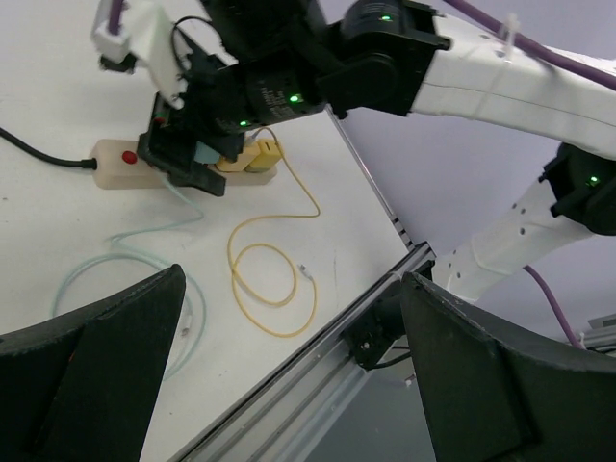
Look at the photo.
true distance point (299, 200) to point (336, 376): 275 mm
depth gap point (503, 139) vs point (336, 376): 180 mm
camera range to point (491, 195): 737 mm
depth difference (point (369, 358) farther than point (102, 307)): 444 mm
further back: point (537, 100) or point (299, 200): point (299, 200)
